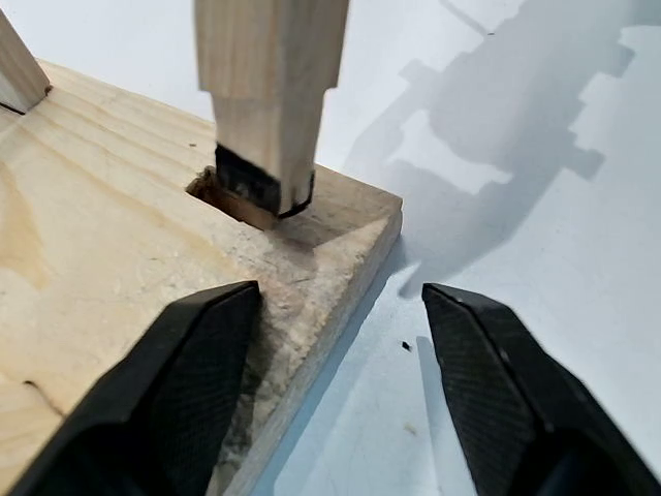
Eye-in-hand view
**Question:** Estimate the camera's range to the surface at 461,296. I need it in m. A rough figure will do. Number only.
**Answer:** 0.08

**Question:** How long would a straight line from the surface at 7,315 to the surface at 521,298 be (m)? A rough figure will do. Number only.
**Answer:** 0.17

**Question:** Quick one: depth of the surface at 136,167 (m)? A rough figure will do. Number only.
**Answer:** 0.13

